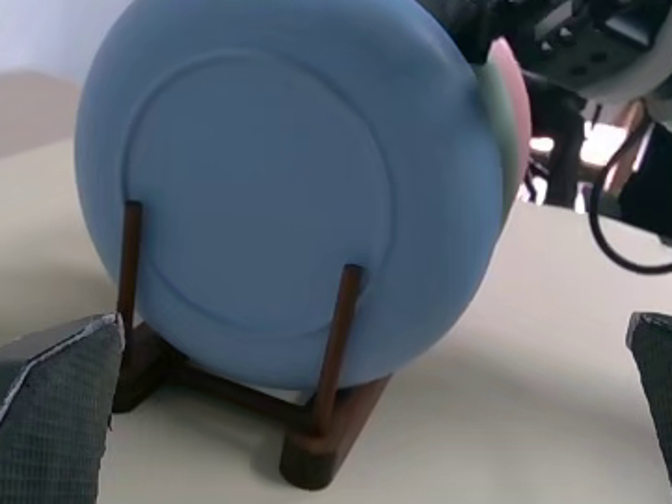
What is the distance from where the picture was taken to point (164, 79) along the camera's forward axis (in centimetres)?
27.1

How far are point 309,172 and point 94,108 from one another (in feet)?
0.302

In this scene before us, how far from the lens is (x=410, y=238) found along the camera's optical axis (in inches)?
11.01

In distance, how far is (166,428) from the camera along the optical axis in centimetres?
32.1

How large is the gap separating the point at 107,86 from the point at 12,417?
0.237 metres

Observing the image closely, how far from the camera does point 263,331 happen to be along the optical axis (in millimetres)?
313

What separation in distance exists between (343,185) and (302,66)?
0.046 m

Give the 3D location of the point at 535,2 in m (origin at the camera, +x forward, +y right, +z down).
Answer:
(0.268, 0.071, -0.090)

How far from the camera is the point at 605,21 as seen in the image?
0.873 feet

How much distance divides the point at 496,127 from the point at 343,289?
0.085m

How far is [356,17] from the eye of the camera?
0.837ft

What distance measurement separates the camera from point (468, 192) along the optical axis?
27.5cm

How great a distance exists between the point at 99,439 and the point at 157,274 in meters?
0.226

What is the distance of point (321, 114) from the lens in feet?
0.867

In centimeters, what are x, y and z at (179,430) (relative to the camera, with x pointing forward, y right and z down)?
(32.2, -7.0, 8.0)

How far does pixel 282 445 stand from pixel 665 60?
221mm

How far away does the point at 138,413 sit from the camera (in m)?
0.327

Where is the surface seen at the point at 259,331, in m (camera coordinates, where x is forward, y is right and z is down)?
(0.313, -0.033, 0.035)
